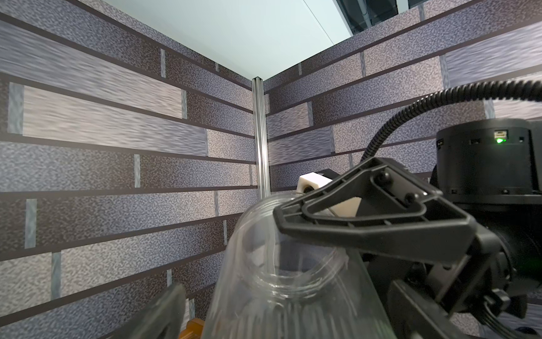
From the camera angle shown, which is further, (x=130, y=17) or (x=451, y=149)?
(x=130, y=17)

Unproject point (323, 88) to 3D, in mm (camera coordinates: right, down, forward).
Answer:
(171, -241, 663)

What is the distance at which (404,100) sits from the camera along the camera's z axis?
524mm

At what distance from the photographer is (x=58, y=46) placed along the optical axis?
0.42m

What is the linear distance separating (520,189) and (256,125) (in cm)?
73.5

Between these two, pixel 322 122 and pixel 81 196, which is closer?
pixel 81 196

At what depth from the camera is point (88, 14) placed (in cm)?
46.1

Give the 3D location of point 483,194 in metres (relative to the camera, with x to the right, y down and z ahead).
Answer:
(0.147, 0.016, 0.136)

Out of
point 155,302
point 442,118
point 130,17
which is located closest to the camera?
point 155,302

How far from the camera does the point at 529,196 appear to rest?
0.409ft

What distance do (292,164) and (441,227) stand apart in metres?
0.65

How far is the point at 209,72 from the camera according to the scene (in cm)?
68.3

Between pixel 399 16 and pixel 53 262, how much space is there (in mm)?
888

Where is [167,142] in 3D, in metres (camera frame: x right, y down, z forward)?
(-0.261, -0.064, 0.552)

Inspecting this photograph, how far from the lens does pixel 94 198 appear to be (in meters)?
0.42

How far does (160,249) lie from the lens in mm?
504

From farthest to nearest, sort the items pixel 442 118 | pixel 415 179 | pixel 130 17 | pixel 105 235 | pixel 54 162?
1. pixel 130 17
2. pixel 442 118
3. pixel 105 235
4. pixel 54 162
5. pixel 415 179

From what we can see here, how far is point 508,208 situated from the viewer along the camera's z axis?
0.13m

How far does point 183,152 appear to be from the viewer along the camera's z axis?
1.910ft

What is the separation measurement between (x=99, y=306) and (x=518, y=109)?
89.8cm

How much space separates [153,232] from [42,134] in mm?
251

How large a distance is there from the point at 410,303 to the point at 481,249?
0.173 ft

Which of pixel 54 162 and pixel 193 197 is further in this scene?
pixel 193 197
